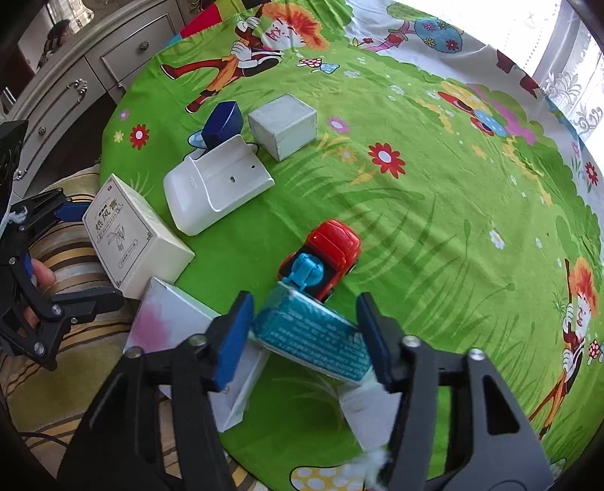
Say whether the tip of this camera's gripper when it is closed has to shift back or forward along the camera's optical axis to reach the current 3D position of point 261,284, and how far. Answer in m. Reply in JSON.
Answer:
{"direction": "forward", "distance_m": 0.027}

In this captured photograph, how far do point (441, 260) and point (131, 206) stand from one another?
0.228 metres

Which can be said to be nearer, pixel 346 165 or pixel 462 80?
pixel 346 165

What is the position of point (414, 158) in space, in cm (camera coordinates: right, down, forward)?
(10.1, -7.1, 19.0)

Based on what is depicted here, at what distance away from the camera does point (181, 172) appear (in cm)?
16.6

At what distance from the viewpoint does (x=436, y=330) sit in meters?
0.135

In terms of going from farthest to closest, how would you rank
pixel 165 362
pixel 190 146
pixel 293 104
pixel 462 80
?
1. pixel 462 80
2. pixel 190 146
3. pixel 293 104
4. pixel 165 362

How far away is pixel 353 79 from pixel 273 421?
355 millimetres

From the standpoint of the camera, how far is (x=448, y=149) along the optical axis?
7.64 inches

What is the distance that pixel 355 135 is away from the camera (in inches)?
7.93

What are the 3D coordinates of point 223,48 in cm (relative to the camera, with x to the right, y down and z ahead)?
(-12.1, -27.5, 24.4)

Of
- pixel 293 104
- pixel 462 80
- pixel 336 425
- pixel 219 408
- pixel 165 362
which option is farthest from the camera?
pixel 462 80

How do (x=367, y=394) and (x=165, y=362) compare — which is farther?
(x=367, y=394)

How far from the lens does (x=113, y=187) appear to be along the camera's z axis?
0.135m

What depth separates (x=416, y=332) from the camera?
136mm

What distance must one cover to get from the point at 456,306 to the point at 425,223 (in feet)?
0.225

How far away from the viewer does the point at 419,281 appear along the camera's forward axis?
149 mm

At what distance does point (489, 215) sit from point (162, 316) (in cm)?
27.2

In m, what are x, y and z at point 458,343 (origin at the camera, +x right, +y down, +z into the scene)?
(0.112, 0.080, 0.129)

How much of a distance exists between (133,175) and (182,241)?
13.1 centimetres

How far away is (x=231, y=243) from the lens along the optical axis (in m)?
0.168

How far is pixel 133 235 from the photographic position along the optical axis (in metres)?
0.120

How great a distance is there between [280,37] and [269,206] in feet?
0.979

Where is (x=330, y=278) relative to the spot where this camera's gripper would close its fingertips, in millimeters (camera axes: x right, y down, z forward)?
(13, -10, 7)

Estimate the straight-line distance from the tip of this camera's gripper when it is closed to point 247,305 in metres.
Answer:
0.038

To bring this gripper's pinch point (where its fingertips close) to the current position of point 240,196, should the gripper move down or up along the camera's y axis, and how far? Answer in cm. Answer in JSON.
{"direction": "up", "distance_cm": 6.4}

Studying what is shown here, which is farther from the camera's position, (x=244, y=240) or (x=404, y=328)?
(x=244, y=240)
